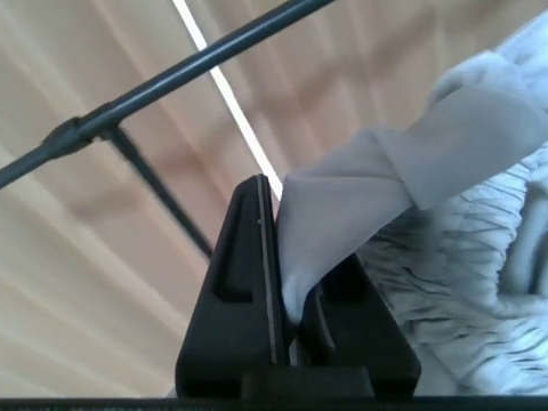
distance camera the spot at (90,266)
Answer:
84.4 cm
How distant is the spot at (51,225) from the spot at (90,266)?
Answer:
14.3 cm
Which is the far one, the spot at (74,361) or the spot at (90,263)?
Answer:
the spot at (74,361)
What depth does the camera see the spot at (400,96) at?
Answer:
78.1 cm
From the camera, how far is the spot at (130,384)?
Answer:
117.7 cm
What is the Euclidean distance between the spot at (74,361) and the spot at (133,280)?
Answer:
38.1 cm
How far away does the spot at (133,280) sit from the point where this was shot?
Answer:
89.7 cm
